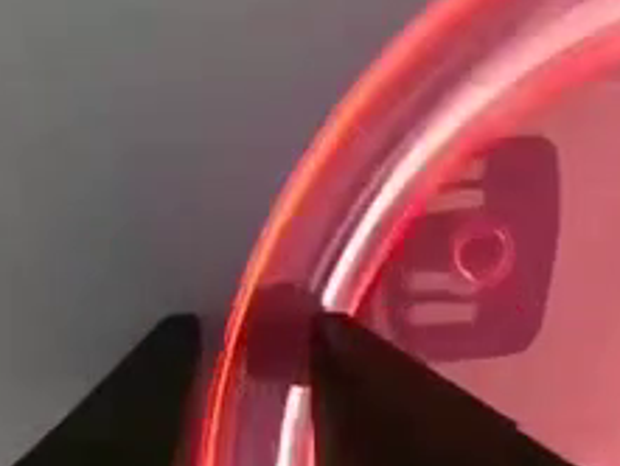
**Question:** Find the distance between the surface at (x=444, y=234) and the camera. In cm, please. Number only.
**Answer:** 12.2

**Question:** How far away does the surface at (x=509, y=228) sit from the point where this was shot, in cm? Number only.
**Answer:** 12.4

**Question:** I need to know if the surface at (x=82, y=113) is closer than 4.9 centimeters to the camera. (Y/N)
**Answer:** N

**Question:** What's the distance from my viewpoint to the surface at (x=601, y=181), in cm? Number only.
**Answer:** 12.7

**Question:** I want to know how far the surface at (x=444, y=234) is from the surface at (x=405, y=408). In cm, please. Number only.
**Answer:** 4.4

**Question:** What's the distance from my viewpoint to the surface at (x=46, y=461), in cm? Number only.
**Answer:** 6.7

